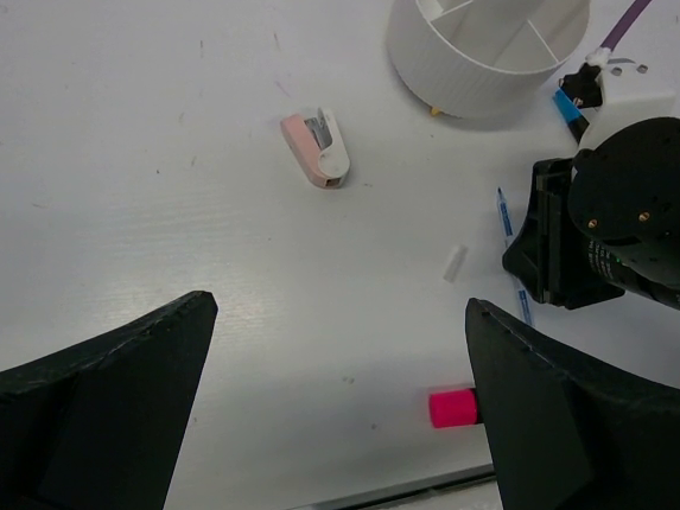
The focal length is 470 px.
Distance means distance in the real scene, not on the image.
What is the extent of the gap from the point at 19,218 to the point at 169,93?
0.148 meters

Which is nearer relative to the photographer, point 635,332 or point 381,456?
point 381,456

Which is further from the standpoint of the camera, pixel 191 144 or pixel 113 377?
pixel 191 144

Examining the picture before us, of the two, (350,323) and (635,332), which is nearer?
(350,323)

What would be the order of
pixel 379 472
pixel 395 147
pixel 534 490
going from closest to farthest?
pixel 534 490, pixel 379 472, pixel 395 147

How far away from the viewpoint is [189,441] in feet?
1.102

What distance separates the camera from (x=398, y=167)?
402 millimetres

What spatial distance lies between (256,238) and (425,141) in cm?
17.1

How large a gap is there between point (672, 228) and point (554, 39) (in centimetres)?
28.6

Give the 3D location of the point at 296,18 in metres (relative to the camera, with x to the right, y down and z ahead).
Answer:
(-0.039, -0.212, 0.416)

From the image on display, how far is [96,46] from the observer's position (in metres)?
0.383

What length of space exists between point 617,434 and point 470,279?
1.109ft

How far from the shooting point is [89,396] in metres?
0.084

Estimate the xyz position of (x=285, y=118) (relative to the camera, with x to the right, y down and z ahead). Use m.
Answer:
(-0.046, -0.116, 0.396)

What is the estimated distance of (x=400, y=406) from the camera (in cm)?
36.3

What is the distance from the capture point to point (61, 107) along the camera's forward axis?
369 millimetres

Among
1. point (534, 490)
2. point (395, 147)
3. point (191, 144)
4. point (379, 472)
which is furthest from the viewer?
point (395, 147)

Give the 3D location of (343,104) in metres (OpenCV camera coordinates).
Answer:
(0.003, -0.131, 0.406)

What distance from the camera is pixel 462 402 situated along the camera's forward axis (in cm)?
35.5

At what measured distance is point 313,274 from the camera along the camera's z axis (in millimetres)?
373

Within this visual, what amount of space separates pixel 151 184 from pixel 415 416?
0.904ft

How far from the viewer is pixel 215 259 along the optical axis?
364 mm

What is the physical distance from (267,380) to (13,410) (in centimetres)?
29.5
